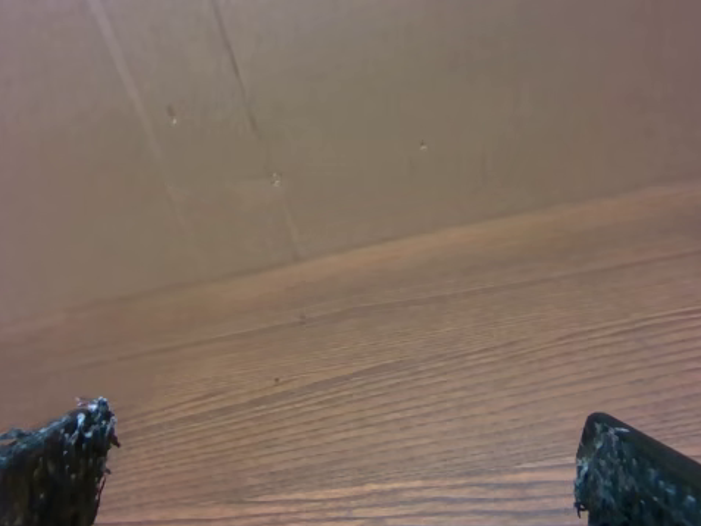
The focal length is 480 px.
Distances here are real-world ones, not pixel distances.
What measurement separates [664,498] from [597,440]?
0.02 meters

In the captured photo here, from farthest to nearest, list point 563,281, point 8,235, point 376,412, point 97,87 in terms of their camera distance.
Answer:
point 8,235 → point 97,87 → point 563,281 → point 376,412

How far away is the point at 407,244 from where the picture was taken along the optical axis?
24.11 inches

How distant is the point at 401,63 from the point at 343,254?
24.7 centimetres

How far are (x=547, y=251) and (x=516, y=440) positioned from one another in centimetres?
25.5

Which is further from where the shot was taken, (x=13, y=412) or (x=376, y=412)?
(x=13, y=412)

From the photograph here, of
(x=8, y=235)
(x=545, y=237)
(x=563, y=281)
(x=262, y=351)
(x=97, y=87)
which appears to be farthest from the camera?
(x=8, y=235)

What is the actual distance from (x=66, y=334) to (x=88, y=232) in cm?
14.4

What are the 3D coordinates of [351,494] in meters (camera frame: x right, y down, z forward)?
(0.001, 0.147, 0.303)

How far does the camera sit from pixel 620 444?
0.268ft

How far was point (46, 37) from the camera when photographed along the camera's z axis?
22.25 inches

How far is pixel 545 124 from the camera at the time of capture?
56.1cm

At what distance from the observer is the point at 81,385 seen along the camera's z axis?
0.52 meters

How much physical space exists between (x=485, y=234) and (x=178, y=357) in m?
0.38

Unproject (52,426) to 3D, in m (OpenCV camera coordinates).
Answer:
(-0.050, 0.028, 0.080)

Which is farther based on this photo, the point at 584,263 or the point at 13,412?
the point at 13,412

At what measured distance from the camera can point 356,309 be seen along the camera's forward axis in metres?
0.50

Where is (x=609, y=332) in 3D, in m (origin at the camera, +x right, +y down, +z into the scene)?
(0.200, 0.054, 0.369)

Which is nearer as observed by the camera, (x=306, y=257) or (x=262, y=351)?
(x=262, y=351)

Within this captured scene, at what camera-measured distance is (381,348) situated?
0.43 m

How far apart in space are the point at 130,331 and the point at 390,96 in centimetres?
43.7

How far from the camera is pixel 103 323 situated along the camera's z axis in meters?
0.65

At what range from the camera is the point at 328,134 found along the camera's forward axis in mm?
588
